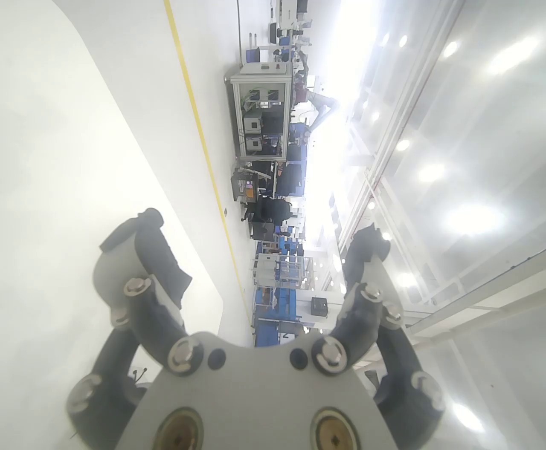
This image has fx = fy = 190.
Query: Taking depth into account, what's the distance between the spot at pixel column 353, row 217 and the spot at pixel column 432, row 212?
A) 20.23m B) 2.39m C) 4.87m D) 9.92m
Result: B
Query: nearer the camera? the spot at pixel column 432, row 212 or the spot at pixel column 160, row 198
A) the spot at pixel column 432, row 212 B) the spot at pixel column 160, row 198
Result: B
Query: Which lies at a shorter distance from the camera: the spot at pixel column 485, row 428 or the spot at pixel column 379, row 166?
A) the spot at pixel column 485, row 428 B) the spot at pixel column 379, row 166
Result: A
Query: The spot at pixel column 122, row 188 or the spot at pixel column 353, row 217, farther from camera?
A) the spot at pixel column 122, row 188 B) the spot at pixel column 353, row 217
Result: B
